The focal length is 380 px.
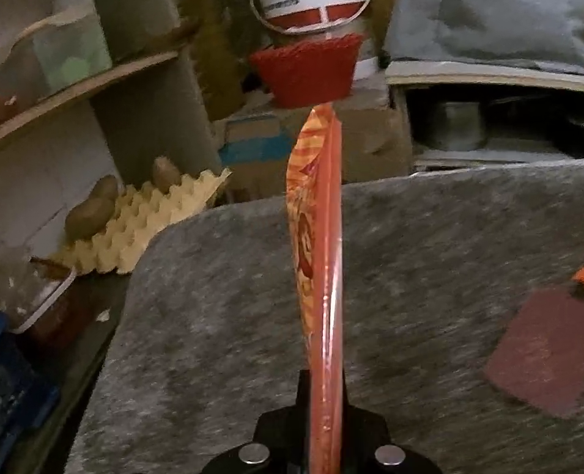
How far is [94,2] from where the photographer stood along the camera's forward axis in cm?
57.1

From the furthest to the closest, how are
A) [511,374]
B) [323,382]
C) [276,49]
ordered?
1. [276,49]
2. [511,374]
3. [323,382]

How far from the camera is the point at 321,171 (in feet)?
0.35

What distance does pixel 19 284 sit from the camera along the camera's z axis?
0.41 m

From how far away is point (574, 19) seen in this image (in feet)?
1.74

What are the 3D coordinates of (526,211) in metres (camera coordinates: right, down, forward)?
(0.212, -0.030, 0.298)

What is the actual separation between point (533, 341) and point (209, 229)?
310 mm

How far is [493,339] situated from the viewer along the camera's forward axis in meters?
0.20

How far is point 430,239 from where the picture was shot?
296mm

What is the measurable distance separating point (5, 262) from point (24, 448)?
0.845 ft

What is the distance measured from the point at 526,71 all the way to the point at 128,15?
0.79m

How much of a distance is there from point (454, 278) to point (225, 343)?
0.17 meters

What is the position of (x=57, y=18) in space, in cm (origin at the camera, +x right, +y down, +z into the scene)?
(-33.0, -31.9, 38.9)

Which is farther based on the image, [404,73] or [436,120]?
[436,120]

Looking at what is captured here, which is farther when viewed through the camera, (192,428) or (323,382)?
(192,428)

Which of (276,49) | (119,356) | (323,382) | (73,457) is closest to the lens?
(323,382)

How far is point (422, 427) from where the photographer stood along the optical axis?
17.1 cm

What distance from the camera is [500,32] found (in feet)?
2.08

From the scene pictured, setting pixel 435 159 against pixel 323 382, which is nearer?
pixel 323 382

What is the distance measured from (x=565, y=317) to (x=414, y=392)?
108mm

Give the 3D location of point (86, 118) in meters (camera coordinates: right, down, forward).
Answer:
(-0.448, -0.272, 0.713)

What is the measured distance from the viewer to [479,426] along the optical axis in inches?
6.33

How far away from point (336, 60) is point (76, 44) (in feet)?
1.52
